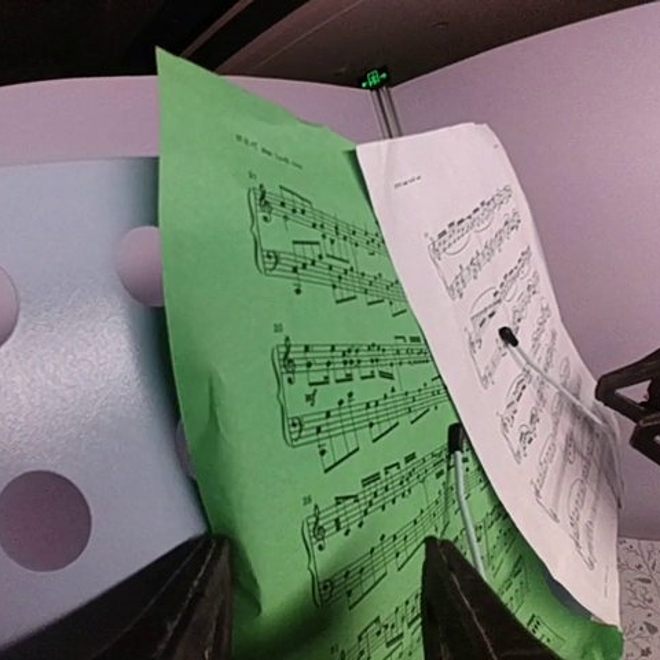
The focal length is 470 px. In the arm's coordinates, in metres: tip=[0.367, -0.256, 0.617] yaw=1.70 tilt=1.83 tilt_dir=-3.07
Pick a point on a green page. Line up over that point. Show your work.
Green page: pixel (301, 413)
Going straight down, the gripper lands at: (354, 647)
Gap right in the image ≈ 0.000 m
Gap up in the image ≈ 0.022 m
Image right, in the arm's axes = (cos(yaw), sin(yaw)) = (cos(1.70), sin(1.70)) = (-0.129, 0.992)
Image up, in the arm's axes = (-sin(yaw), cos(yaw)) = (-0.992, -0.129)
Move = gap right · image right + gap up · image up = 0.000 · (-0.129, 0.992) + 0.022 · (-0.992, -0.129) = (-0.022, -0.003) m
Goal = tip + move = (0.367, -0.256) + (-0.022, -0.003) = (0.345, -0.259) m
Length of the move = √((-0.022)² + (-0.003)²) = 0.022 m
Already lined up (within 0.02 m)? 0.022 ≥ 0.02, so no
